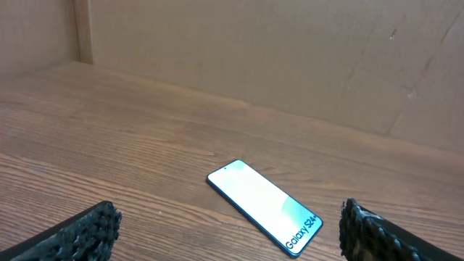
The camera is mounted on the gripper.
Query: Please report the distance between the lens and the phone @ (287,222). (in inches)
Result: About 11.7 inches
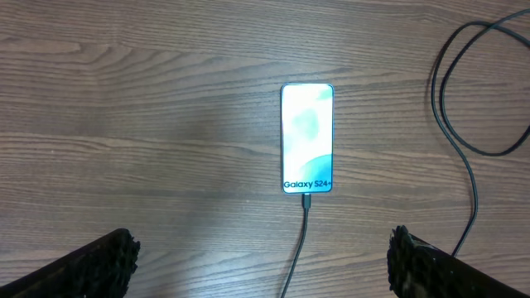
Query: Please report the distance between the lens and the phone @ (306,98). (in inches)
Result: About 15.1 inches
